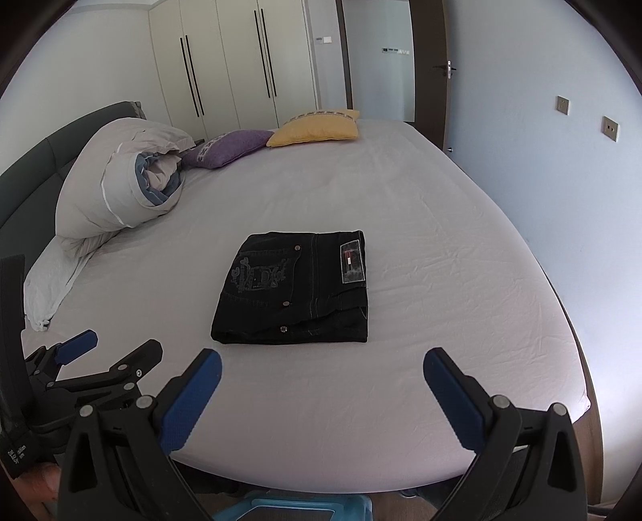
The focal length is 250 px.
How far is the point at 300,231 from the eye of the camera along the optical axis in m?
0.55

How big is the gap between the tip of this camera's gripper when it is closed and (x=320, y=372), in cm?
22.7

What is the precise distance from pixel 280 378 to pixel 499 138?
1873 mm

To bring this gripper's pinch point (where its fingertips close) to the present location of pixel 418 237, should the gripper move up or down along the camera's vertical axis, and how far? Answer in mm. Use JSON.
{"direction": "up", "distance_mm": 110}

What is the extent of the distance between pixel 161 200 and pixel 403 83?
10.568 feet

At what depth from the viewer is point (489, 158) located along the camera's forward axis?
134.6 centimetres

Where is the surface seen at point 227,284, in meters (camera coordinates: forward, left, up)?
(0.427, 0.170, -0.022)

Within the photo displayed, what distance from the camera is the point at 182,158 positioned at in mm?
1024

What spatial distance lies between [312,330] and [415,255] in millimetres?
253

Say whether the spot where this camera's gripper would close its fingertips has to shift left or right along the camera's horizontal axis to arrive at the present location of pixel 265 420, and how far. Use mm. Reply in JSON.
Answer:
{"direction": "left", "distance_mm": 76}

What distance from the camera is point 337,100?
6.880 ft

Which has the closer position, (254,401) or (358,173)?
(254,401)

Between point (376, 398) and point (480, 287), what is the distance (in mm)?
268

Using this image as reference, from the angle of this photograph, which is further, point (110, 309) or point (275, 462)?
point (110, 309)

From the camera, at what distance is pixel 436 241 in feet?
1.54

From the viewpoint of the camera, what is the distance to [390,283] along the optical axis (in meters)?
0.42

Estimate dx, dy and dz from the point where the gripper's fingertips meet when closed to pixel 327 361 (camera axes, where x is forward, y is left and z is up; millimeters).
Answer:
(210, -10, -93)

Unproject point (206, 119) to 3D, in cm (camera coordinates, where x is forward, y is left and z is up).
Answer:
(175.2, 103.6, 140.0)

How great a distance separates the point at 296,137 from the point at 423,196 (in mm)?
684

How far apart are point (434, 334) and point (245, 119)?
2.26 meters

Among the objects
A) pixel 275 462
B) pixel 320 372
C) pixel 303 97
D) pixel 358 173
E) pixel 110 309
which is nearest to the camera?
pixel 275 462

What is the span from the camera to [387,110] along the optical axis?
2.67m

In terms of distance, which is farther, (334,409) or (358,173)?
(358,173)

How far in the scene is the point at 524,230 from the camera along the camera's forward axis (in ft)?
3.89

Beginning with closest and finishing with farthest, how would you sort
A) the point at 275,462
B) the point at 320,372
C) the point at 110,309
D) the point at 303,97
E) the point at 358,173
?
the point at 275,462 < the point at 320,372 < the point at 110,309 < the point at 358,173 < the point at 303,97

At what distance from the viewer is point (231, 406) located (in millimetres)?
305

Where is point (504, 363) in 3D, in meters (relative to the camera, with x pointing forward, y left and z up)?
(0.274, -0.279, -0.137)
